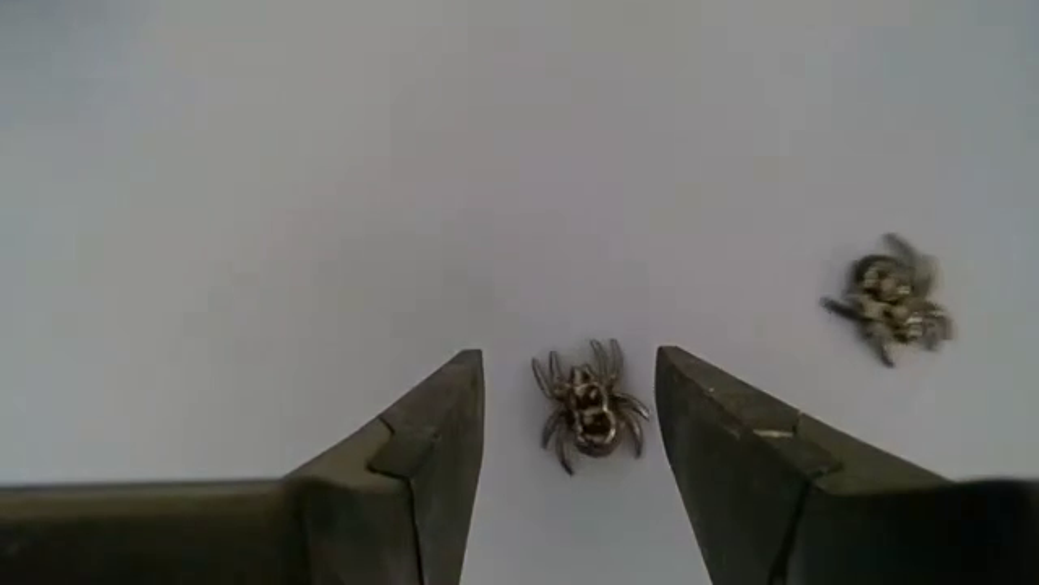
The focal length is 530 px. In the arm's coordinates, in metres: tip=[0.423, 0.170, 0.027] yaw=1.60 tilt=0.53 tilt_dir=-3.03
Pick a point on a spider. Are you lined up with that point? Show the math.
Spider: at (586, 403)
Spot straight below the gripper: (565, 381)
Offset right in the image ≈ 0.005 m
Offset up in the image ≈ -0.005 m
Image right, in the arm's axes = (cos(yaw), sin(yaw)) = (cos(1.60), sin(1.60)) = (-0.029, 1.000)
Image up, in the arm's axes = (-sin(yaw), cos(yaw)) = (-1.000, -0.029)
Move = offset right × image right + offset up × image up = 0.005 × (-0.029, 1.000) + (-0.005) × (-1.000, -0.029) = (0.005, 0.005) m
Target = tip + move = (0.423, 0.170) + (0.005, 0.005) = (0.428, 0.175) m
Length of the move = √(0.005² + 0.005²) = 0.007 m
Lined up (within 0.02 m)? 0.007 < 0.02, so yes
